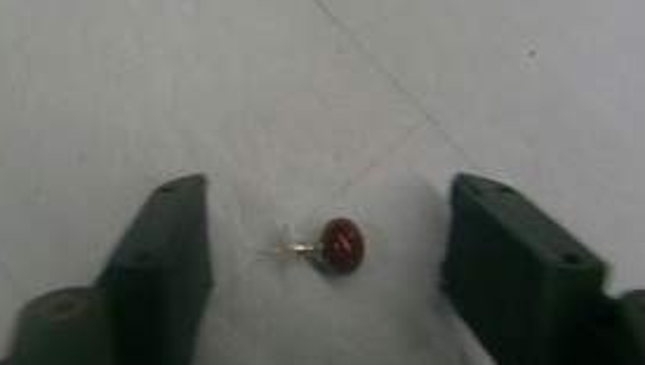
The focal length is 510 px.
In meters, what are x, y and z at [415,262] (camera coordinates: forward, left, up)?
(0.110, -0.019, -0.017)

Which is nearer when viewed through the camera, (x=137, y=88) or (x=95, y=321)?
(x=95, y=321)

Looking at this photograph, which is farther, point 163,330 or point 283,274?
point 283,274

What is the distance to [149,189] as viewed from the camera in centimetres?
10.9

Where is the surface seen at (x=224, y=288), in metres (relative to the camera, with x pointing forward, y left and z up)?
(0.105, 0.021, -0.022)

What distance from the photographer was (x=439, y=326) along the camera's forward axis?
107mm

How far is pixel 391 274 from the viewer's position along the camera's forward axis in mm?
109

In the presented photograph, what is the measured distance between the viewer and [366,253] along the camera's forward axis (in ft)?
0.36

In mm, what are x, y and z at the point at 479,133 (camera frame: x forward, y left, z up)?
(117, -35, 11)

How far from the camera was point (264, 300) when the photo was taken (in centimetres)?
10.6

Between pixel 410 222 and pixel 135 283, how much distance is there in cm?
6.5

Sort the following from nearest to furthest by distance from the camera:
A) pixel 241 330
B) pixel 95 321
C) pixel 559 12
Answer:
pixel 95 321, pixel 241 330, pixel 559 12

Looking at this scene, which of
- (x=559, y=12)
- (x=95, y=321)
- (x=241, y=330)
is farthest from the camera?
(x=559, y=12)

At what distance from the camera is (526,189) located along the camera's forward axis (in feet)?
0.38

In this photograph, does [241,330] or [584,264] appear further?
[241,330]

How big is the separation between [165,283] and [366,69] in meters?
0.07

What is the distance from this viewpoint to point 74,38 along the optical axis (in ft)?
0.38

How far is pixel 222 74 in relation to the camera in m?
0.12

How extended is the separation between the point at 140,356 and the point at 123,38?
7.9cm

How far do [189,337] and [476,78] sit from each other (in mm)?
85

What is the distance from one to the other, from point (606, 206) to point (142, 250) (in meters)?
0.10

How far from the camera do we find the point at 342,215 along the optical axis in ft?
0.36
